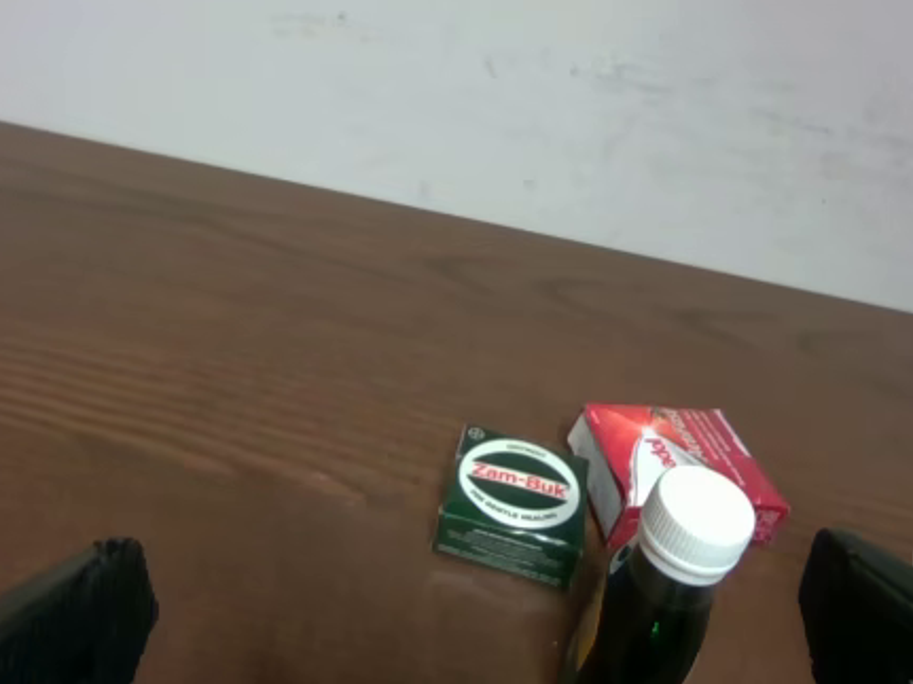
### Tell me how the hand must move, in its own frame, to be at the bottle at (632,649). Spell it out.
two inches right, four inches down, three inches forward

### If the hand keeps moving straight where it points, how far until the fingertips are level with the red box at (632,439)? Spell it out.
eight inches

### Do I correct left or right to get aligned with the green Zam-Buk box at (513,505)?
right

### Suppose you drive the end effector forward by 4 inches. Would you still come up short of the green Zam-Buk box at (513,505)? Return a boolean.
true

